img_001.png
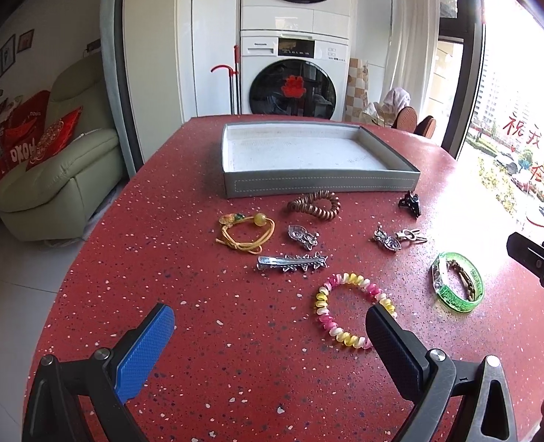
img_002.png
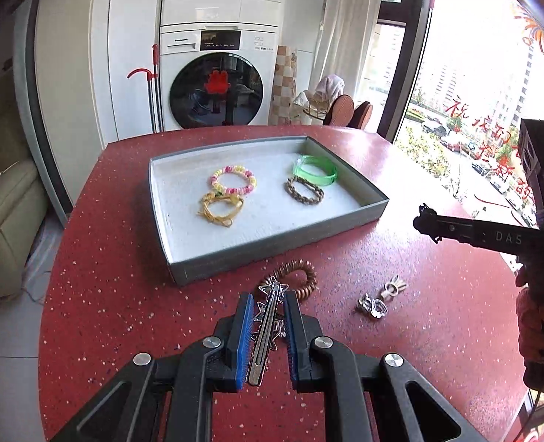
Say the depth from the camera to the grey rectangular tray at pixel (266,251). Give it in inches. 8.9 inches
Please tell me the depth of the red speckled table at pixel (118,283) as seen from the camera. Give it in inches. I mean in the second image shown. 7.5 inches
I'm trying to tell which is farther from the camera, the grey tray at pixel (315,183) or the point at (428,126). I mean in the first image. The point at (428,126)
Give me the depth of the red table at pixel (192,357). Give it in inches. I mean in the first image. 5.3 inches
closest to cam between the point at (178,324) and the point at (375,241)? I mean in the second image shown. The point at (178,324)
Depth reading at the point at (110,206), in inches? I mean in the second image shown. 10.7 inches
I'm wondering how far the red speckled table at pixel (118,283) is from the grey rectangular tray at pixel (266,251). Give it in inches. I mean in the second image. 6.3 inches
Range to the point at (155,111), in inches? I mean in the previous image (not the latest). 35.0 inches
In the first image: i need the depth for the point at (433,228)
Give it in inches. 9.8 inches
